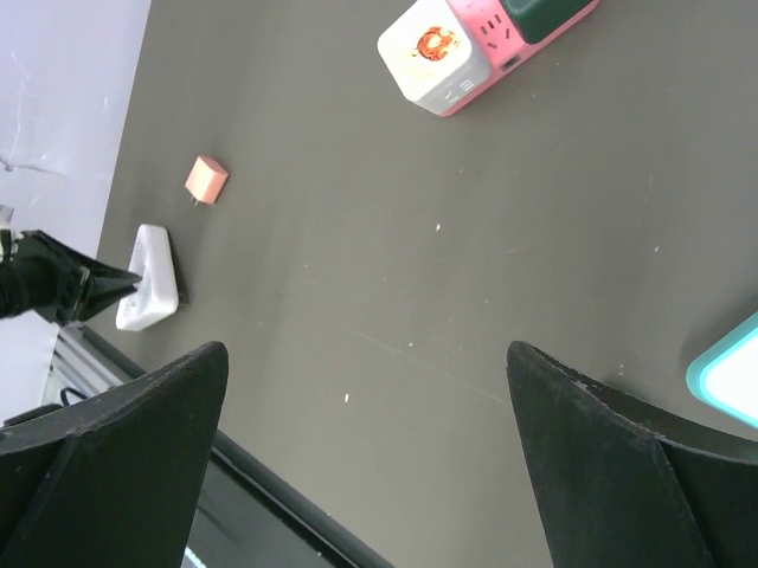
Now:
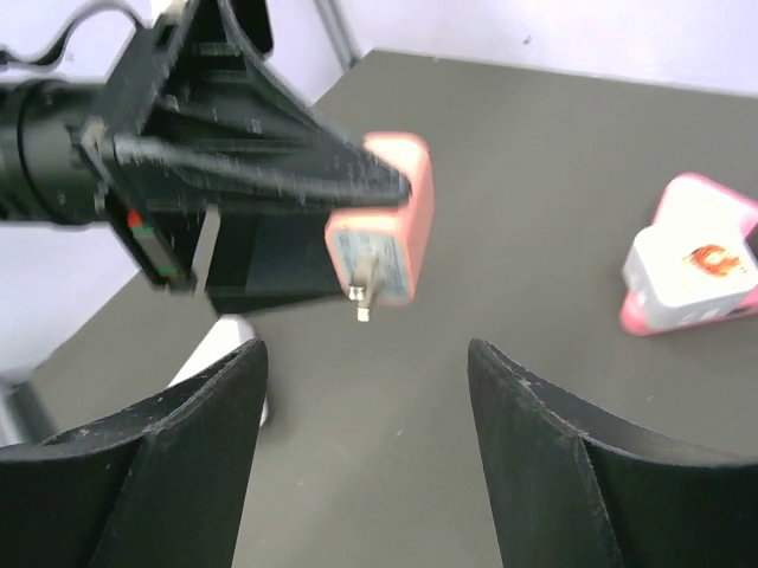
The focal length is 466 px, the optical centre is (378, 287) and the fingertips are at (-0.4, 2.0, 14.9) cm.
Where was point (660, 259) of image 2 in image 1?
[397, 60]
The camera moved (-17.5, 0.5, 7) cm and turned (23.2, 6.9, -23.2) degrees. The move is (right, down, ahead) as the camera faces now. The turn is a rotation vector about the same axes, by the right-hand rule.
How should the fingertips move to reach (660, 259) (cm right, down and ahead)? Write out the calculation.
Match in image 1: (397, 60)
Lens distortion: small
With the camera's turn undone = (397, 60) rotated by (-23.2, -6.9, 23.2) degrees = (386, 273)
Parallax in x = 386 - 660 = -274 px
Pixels from centre = 386 - 378 = 8 px
Depth = (focal length * move right - pixels from centre * move ahead) / parallax = (466 * (-17.5) - 8 * 7) / (-274) = (-8155 - 56) / (-274) = -8211 / (-274) = 30.0 cm
Right of the camera = (x - centre x) * depth / focal length = (660 - 378) * 30.0 / 466 = 18.2 cm
Down from the camera = (y - centre y) * depth / focal length = (259 - 287) * 30.0 / 466 = -1.8 cm
From the fingertips = (right, down, depth) - fingertips = (18.2, -1.8, 30.0) - (-0.4, 2.0, 14.9) = (18.6, -3.8, 15.1) cm
If I closed now, would that point be between the fingertips? no
